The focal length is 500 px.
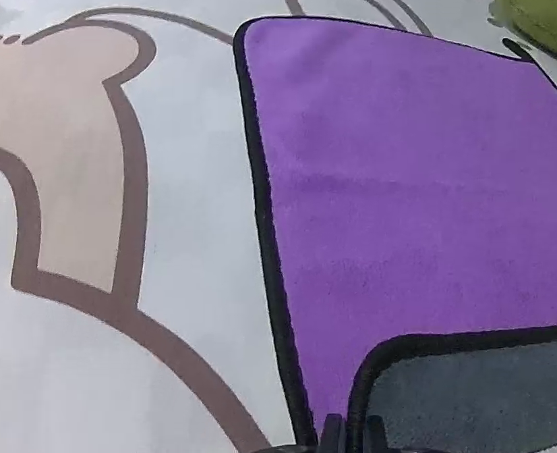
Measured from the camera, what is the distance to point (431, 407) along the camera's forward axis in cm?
15.8

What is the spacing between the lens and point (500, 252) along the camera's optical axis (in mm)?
235

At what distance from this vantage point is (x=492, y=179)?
0.274 metres

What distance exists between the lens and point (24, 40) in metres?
0.303

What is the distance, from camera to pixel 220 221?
221 mm

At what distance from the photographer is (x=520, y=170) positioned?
28.8cm

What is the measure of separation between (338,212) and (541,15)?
1.225ft

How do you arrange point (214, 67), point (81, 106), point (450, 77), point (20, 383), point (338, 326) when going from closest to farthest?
point (20, 383)
point (338, 326)
point (81, 106)
point (214, 67)
point (450, 77)

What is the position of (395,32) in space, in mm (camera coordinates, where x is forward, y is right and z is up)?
(380, 88, 160)

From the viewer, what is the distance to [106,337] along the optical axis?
0.576 ft

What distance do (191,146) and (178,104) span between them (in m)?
0.038

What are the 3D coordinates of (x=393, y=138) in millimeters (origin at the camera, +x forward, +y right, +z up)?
(278, 63, 51)

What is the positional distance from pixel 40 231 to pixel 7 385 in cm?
7.0

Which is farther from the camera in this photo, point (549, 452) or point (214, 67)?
point (214, 67)

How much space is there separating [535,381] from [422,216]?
9.7 cm

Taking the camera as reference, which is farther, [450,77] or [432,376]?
[450,77]

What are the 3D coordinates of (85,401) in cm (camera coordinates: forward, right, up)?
(15.8, -6.9, -5.7)

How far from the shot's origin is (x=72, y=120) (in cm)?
25.2

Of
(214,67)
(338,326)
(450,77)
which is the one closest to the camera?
(338,326)

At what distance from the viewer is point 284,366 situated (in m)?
0.176

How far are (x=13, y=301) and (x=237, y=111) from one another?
0.156 metres

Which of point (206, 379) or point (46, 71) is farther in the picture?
point (46, 71)

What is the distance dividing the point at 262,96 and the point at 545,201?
177mm
